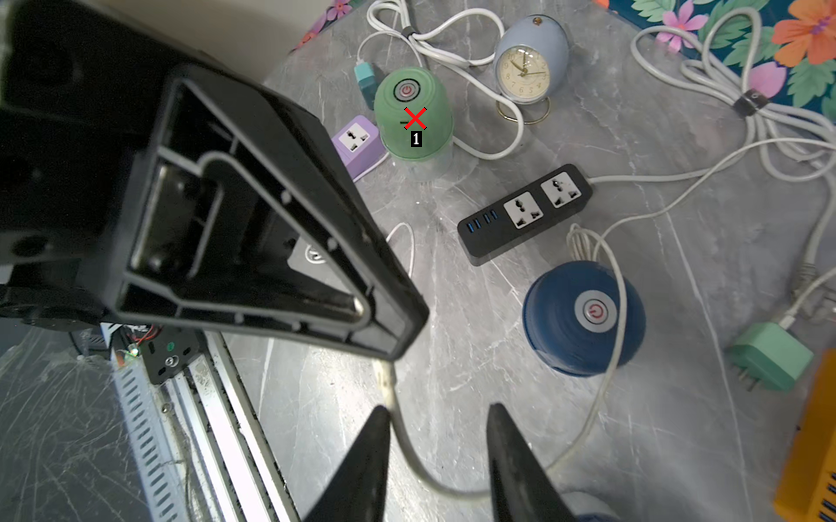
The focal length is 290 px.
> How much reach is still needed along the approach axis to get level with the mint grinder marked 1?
about 10.5 inches
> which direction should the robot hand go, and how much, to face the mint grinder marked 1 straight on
0.8 inches left and 2.8 inches up
